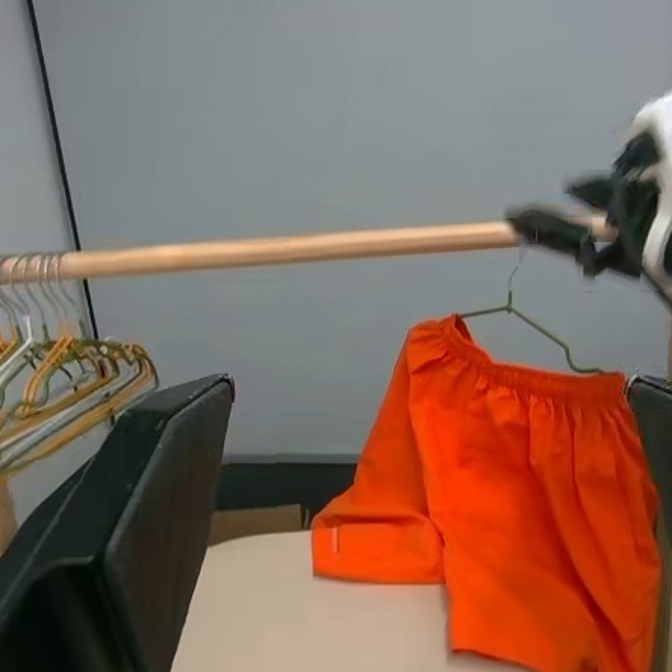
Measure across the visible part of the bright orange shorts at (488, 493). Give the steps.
Actual size ≈ 34.2 cm
Opposite edges: (365, 446), (658, 558)
Size in the image = sqrt((658 - 365)^2 + (558 - 446)^2) = 314 px
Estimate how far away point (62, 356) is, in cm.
59.6
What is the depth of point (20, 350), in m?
0.589
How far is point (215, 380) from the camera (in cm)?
9.8
